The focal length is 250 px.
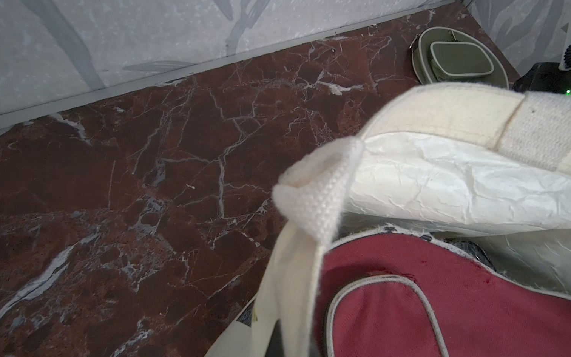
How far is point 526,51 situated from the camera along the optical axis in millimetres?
574

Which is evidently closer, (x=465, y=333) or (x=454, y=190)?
(x=454, y=190)

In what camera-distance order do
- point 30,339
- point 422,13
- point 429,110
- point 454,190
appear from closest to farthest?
1. point 429,110
2. point 454,190
3. point 30,339
4. point 422,13

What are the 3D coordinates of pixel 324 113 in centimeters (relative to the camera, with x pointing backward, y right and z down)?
(-41.5, 6.5, -9.9)

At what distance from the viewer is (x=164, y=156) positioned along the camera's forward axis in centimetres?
34.3

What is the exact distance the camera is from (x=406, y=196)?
0.560 ft

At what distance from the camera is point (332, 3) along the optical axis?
18.19 inches

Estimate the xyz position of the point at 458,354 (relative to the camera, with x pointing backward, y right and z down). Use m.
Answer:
(-0.178, 0.128, 0.121)

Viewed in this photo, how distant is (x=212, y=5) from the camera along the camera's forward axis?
0.364 meters

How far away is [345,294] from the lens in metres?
0.178

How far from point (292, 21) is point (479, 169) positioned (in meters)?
0.403

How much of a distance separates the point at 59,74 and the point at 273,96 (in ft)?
0.919

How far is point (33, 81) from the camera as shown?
0.332 metres

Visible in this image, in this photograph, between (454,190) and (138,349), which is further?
(138,349)

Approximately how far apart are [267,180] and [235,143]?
68 millimetres

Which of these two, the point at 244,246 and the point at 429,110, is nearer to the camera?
the point at 429,110

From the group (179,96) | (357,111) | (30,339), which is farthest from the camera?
(357,111)

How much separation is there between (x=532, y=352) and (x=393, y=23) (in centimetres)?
54.5

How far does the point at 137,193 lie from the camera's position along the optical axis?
0.320 meters

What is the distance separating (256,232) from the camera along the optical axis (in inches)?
12.94

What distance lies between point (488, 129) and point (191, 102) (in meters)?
0.354

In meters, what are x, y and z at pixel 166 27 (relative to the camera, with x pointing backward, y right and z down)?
(-0.358, -0.162, -0.192)

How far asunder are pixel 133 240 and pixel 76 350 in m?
0.109
